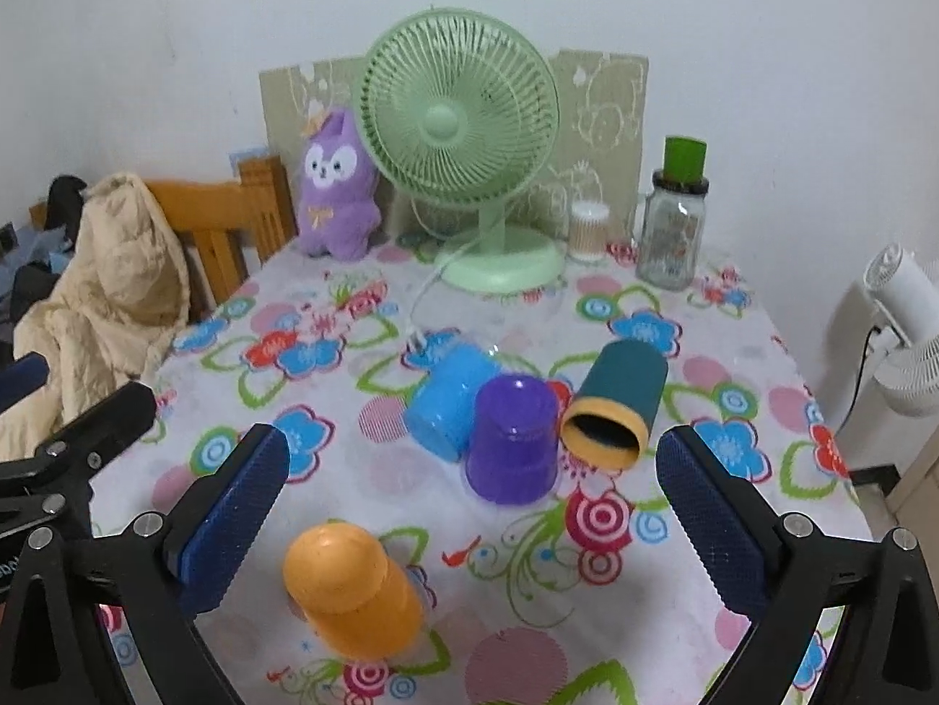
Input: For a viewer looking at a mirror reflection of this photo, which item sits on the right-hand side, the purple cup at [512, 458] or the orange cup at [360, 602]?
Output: The orange cup
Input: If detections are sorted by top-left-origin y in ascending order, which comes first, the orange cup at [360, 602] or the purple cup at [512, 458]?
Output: The purple cup
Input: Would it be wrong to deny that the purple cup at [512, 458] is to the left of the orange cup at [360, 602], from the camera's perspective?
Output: No
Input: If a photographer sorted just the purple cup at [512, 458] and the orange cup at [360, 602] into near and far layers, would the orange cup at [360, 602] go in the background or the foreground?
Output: The foreground
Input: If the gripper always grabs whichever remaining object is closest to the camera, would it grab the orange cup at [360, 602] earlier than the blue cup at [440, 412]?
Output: Yes
